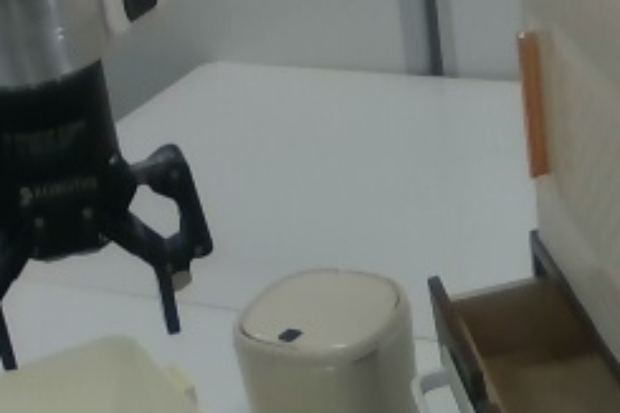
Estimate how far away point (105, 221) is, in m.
0.813
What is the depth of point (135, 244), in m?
0.827
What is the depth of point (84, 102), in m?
0.766
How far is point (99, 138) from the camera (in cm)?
78.2
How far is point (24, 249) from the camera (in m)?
0.810
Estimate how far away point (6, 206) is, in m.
0.801
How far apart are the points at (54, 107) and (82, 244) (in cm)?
9.0
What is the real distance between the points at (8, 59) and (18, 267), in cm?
12.3
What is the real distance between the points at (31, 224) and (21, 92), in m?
0.069
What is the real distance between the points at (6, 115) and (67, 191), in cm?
6.3
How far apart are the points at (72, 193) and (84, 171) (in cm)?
3.2
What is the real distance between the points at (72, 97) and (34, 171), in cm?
4.2
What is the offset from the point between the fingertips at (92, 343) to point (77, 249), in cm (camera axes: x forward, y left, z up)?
-4.4, 0.0, 4.8
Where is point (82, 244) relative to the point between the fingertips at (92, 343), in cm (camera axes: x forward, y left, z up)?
-4.4, -0.3, 5.1
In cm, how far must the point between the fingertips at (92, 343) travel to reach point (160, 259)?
6.8
